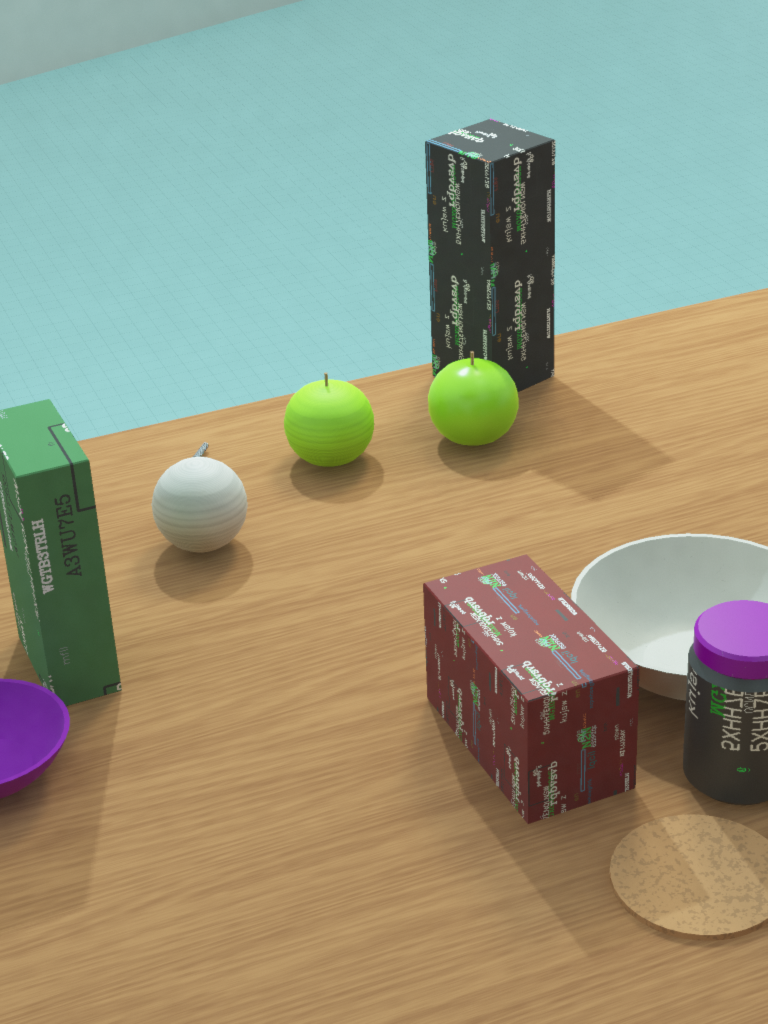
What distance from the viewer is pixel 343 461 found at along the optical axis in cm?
135.9

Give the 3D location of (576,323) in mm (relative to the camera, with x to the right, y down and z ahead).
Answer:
(355, -347, 3450)

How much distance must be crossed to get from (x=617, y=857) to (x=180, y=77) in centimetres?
408.4

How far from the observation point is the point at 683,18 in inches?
199.48

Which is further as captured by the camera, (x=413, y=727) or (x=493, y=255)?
(x=493, y=255)

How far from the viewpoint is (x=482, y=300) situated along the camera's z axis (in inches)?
55.66

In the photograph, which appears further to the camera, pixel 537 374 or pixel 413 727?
pixel 537 374

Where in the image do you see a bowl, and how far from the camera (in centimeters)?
[667,597], 118.3 centimeters

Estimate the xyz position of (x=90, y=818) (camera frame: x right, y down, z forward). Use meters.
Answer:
(-0.164, 0.171, 1.046)

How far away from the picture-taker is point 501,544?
4.184 feet

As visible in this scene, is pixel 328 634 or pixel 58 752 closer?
pixel 58 752

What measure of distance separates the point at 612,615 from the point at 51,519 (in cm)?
35.0

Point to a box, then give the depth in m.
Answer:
[492,249], 1.386 m

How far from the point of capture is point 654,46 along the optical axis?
4.865 metres

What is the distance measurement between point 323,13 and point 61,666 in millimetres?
4395

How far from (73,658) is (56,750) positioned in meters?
0.085

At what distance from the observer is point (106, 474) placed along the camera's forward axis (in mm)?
1382

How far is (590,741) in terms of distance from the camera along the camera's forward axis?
1015mm

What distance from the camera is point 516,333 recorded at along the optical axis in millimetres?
1439
